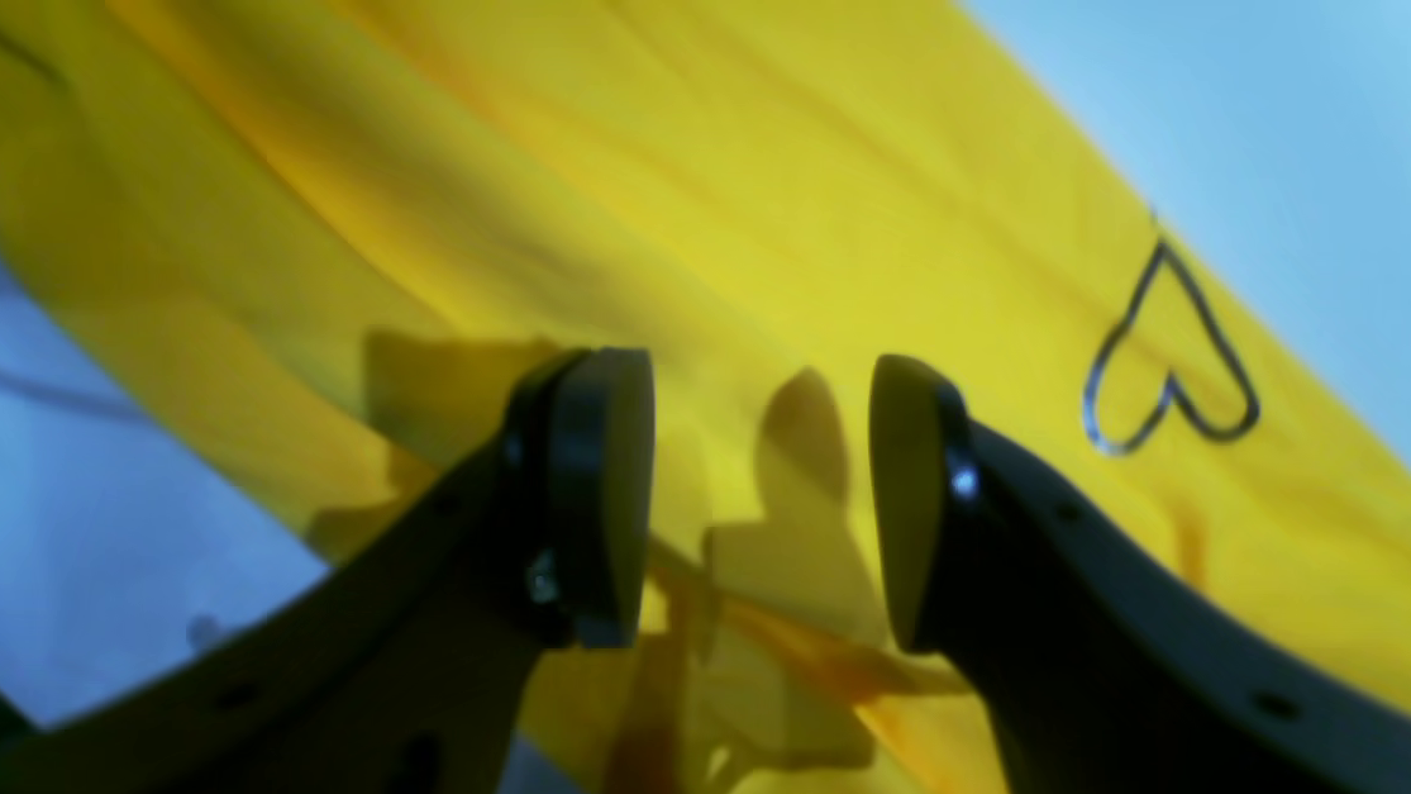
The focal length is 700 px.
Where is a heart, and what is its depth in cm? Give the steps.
Position in the image: (1216, 432)
Opposite edges: (1082, 404), (1220, 327)
Apparent size = sqrt((1220 - 1082)**2 + (404 - 327)**2) = 158 px
Actual size ~ 3.8 cm
Distance = focal length * actual size / apparent size = 700 * 3.8 / 158 = 16.8 cm
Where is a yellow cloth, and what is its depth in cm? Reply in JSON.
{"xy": [328, 200], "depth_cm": 15.0}
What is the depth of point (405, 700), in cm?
6.4
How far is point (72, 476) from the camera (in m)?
0.159
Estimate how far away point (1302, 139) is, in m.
0.160
